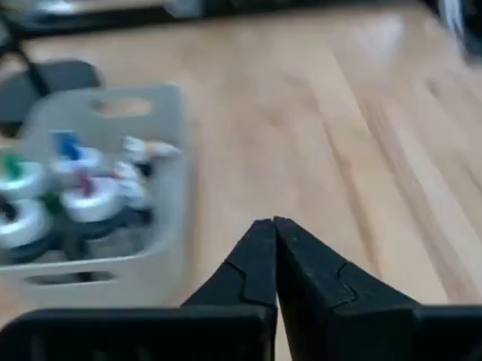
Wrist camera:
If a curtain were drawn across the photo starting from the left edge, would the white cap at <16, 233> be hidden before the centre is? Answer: yes
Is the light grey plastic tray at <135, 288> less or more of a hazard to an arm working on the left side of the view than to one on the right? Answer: more
